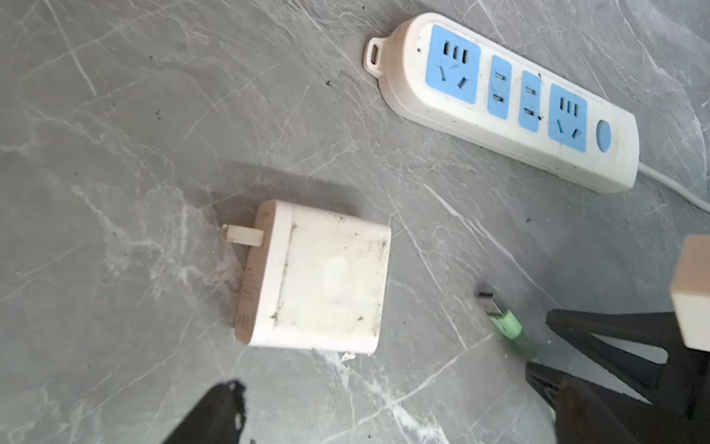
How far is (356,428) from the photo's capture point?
9.90 inches

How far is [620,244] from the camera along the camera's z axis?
0.342 m

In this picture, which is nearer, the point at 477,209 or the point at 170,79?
the point at 170,79

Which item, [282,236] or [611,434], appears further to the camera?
[282,236]

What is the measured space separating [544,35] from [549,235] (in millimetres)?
132

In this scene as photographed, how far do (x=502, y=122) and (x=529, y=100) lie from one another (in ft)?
0.089

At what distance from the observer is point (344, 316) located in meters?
0.216

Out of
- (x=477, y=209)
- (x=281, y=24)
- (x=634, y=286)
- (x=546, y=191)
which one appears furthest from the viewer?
(x=634, y=286)

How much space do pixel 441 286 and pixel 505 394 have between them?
0.072 meters

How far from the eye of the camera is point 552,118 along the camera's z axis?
0.915 ft

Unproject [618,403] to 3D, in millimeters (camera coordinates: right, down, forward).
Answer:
(121, 76, 228)

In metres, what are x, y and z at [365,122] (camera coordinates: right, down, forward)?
(0.006, -0.051, 0.257)

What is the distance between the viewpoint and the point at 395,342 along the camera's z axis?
10.31 inches

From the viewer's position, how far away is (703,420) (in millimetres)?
209

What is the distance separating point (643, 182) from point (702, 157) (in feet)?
0.306

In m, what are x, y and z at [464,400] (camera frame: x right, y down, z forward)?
(0.061, 0.087, 0.278)

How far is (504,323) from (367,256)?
0.368 feet

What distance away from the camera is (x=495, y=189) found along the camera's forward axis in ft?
0.965

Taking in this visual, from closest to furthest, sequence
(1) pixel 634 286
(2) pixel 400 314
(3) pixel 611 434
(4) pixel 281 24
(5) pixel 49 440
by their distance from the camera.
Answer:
(3) pixel 611 434
(5) pixel 49 440
(4) pixel 281 24
(2) pixel 400 314
(1) pixel 634 286

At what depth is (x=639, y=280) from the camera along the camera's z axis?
0.349 meters

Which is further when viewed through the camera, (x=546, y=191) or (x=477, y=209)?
(x=546, y=191)

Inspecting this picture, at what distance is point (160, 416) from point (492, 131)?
0.195 m

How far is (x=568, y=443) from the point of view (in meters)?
0.102
